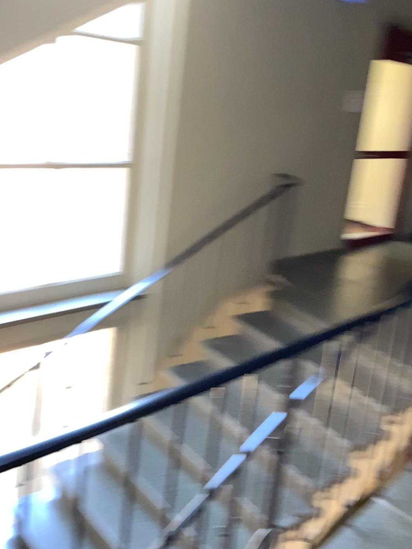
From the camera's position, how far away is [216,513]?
3476 mm

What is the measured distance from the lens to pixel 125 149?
453cm

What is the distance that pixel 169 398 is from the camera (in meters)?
4.70

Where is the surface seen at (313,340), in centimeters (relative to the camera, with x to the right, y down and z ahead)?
(81, 49, 473)

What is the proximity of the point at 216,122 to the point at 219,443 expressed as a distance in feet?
7.65

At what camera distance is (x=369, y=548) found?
7.93ft

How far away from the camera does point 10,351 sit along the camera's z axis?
4.20 metres

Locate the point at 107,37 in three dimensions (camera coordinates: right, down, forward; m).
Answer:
(-0.66, -1.60, 4.13)

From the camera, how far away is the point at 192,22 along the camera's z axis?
4.38 m

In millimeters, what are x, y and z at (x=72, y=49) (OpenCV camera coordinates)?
(-865, -1455, 3975)

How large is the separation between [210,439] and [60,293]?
146 centimetres

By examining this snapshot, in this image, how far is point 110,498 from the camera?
4.15 m

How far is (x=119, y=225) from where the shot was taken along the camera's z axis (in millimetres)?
4718

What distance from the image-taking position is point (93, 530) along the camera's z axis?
4.01m

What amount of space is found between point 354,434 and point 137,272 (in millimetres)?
2040

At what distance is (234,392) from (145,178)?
5.63 ft
